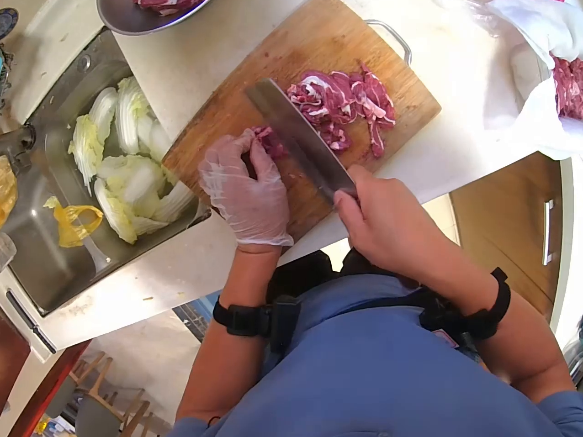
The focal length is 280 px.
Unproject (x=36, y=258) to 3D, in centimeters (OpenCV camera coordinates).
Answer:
(-74.3, 9.7, 56.3)

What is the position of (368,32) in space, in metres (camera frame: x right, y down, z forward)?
(0.097, -0.234, 0.287)

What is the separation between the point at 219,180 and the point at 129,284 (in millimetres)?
318

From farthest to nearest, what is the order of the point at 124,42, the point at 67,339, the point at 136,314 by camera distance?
the point at 67,339 > the point at 136,314 > the point at 124,42

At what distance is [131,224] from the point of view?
1.609 feet

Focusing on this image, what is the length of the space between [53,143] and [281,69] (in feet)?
1.59

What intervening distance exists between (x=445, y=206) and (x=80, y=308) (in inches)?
58.00

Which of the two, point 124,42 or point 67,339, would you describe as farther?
point 67,339

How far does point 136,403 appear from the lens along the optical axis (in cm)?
188.9

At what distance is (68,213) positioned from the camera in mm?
429

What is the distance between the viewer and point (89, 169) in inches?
18.30

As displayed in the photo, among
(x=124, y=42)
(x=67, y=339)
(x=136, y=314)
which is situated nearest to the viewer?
(x=124, y=42)

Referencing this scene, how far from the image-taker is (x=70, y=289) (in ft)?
2.10

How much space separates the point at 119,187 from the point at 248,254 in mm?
331

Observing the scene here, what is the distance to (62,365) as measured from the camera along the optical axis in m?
0.59

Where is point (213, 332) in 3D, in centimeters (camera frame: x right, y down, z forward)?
(-9.2, 13.5, 30.7)

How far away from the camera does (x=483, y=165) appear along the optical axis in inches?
13.70

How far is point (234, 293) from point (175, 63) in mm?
316

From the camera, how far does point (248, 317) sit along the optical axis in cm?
30.8

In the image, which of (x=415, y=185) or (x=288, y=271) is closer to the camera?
(x=415, y=185)

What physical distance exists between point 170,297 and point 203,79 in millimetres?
363

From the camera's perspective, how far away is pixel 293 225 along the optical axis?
1.266 ft
